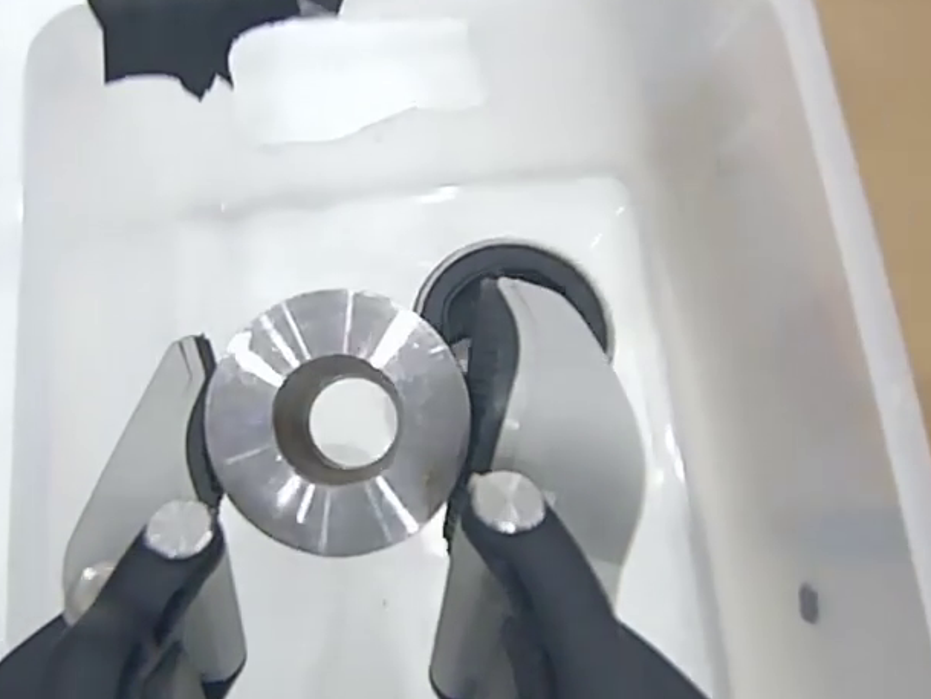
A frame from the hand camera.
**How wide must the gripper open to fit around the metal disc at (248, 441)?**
around 3.9 centimeters

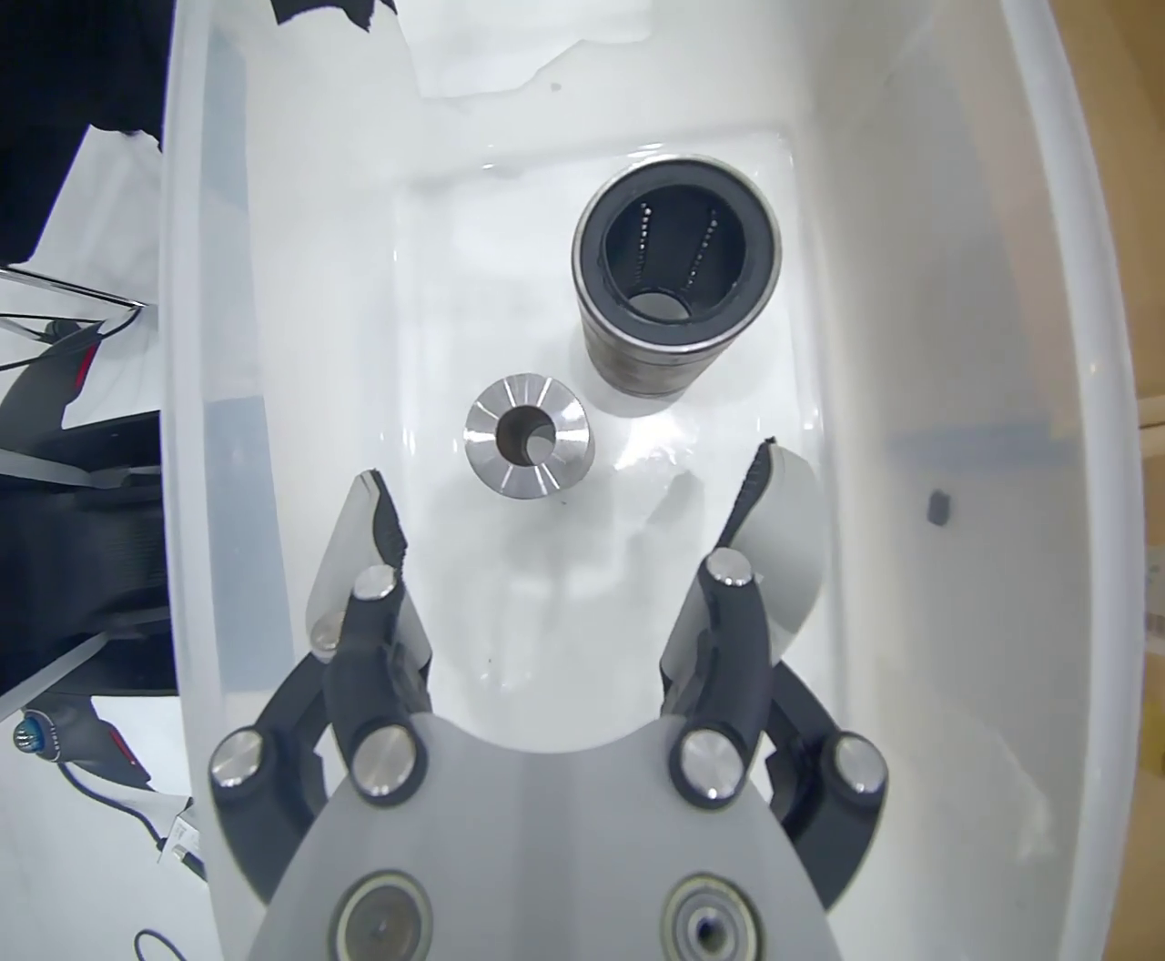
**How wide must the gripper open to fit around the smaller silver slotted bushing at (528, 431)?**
around 3.7 centimeters

